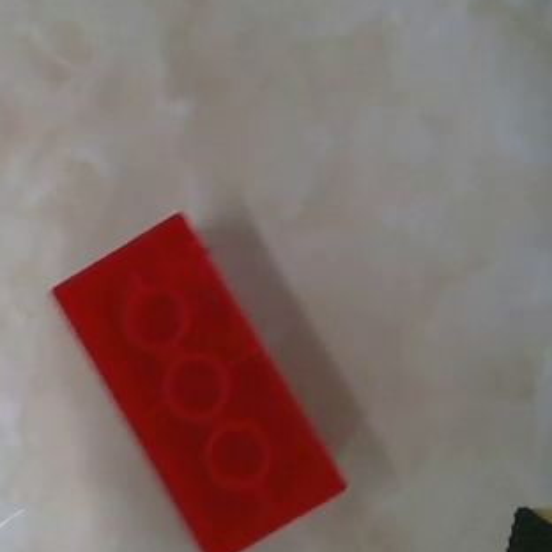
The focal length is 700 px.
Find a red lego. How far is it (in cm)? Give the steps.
Pixel: (241, 460)
Opposite edges: (117, 250), (279, 527)
Size in pixels = √((279 - 117)² + (527 - 250)²) = 321 px
Real size ≈ 6.3 cm
Depth = focal length × real size / size in pixels = 700 × 6.3 / 321 = 13.7 cm
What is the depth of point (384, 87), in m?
0.163
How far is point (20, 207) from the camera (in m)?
0.167
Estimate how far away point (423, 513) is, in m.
0.155
